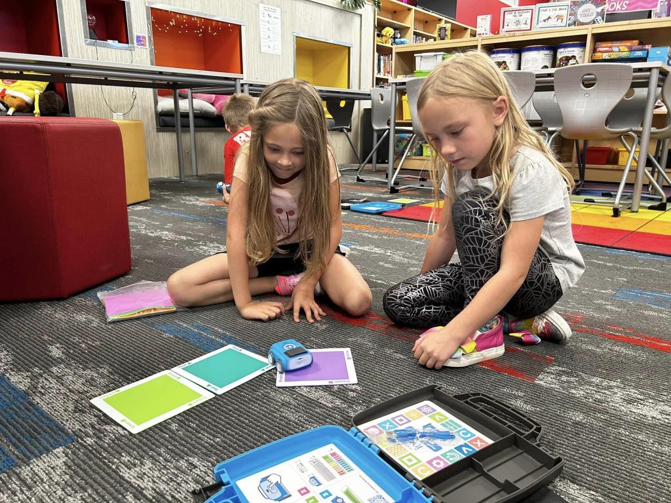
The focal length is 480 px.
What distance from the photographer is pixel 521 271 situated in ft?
2.97

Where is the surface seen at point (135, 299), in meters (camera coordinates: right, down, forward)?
(-0.52, 0.13, 1.25)

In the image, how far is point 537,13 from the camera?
12.3 ft

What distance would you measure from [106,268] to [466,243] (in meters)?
1.05

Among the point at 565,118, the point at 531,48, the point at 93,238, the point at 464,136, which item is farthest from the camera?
the point at 531,48

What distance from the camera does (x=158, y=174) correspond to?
392 centimetres

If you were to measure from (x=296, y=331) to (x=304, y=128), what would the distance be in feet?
1.50

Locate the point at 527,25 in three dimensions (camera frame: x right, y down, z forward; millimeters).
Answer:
(1532, -1803, 3795)

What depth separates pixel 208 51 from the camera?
4.18 metres

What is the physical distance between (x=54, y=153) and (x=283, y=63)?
360cm

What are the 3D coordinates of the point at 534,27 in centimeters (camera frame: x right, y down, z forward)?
(157, -177, 377)

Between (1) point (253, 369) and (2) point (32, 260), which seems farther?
(2) point (32, 260)

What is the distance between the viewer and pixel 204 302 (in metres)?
1.25

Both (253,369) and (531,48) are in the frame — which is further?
(531,48)

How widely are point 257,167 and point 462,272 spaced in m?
0.52

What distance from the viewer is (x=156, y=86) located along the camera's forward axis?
321cm

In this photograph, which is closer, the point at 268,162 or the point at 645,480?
the point at 645,480

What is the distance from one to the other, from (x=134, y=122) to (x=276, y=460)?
2533 millimetres

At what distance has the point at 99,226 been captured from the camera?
1.36m

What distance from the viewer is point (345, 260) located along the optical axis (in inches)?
50.2

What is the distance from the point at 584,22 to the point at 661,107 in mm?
857

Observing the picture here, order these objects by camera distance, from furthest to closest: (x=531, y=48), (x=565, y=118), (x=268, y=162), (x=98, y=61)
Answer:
(x=531, y=48)
(x=565, y=118)
(x=98, y=61)
(x=268, y=162)

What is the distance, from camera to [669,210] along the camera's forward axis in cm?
268
